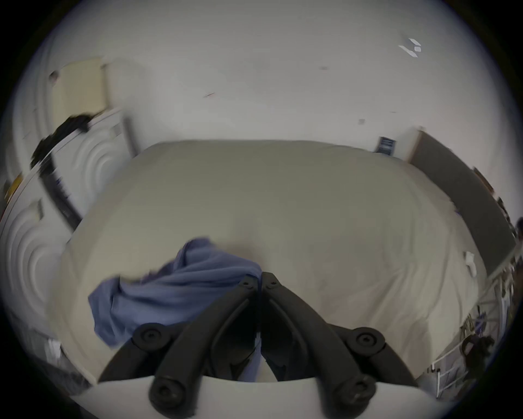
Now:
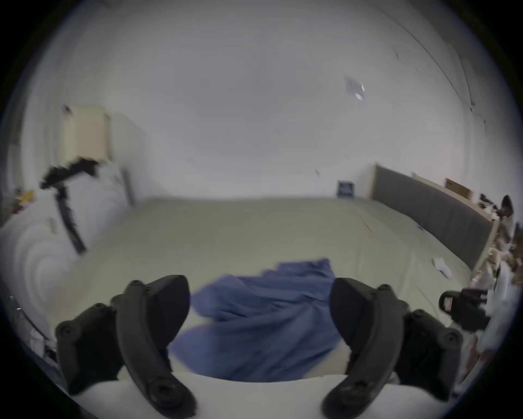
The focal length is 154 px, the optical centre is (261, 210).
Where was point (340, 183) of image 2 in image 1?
[382, 139]
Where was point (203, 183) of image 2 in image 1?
[221, 120]
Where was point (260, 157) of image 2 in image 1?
[295, 92]
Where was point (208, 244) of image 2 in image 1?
[232, 200]
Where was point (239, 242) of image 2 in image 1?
[276, 197]
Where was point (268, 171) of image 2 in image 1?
[304, 109]
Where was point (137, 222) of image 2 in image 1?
[139, 174]
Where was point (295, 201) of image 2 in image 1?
[334, 149]
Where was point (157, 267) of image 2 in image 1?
[162, 237]
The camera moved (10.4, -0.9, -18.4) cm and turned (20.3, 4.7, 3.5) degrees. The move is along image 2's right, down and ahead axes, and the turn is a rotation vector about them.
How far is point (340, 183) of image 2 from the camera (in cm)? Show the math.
In image 1: (382, 139)
Lens distortion: too large to triangulate
Depth by eye ≈ 124.2 cm
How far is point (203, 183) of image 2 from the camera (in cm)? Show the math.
In image 1: (221, 120)
Lens distortion: too large to triangulate
Depth by eye ≈ 111.1 cm
